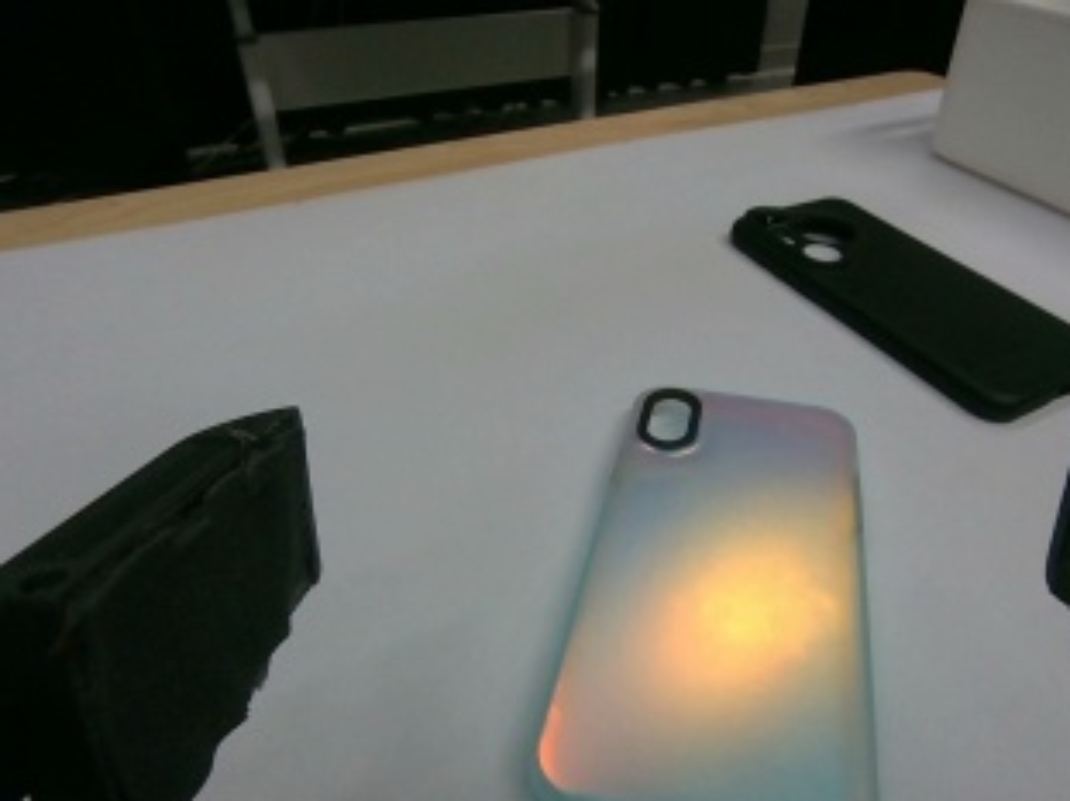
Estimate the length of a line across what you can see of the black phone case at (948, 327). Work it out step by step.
Real size ~ 16.1 cm
Edge pixels: (744, 214), (1065, 393)
Size in the image = sqrt((1065 - 744)**2 + (393 - 214)**2) = 368 px
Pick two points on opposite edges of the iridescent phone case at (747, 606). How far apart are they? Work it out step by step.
Real size ~ 7.4 cm
Edge pixels: (576, 606), (861, 606)
Size in the image = 861 - 576 = 285 px
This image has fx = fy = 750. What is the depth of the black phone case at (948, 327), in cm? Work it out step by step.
Distance = focal length * real size / size in the image = 750 * 16.1 / 368 = 32.8 cm
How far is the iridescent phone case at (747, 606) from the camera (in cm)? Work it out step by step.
Distance = focal length * real size / size in the image = 750 * 7.4 / 285 = 19.5 cm
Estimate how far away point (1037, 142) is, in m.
0.410
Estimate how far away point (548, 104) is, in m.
2.246
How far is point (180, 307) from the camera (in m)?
0.298
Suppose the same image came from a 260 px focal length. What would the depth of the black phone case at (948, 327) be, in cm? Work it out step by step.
Distance = focal length * real size / size in the image = 260 * 16.1 / 368 = 11.4 cm
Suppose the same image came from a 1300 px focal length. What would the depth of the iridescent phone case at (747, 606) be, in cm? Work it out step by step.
Distance = focal length * real size / size in the image = 1300 * 7.4 / 285 = 33.8 cm
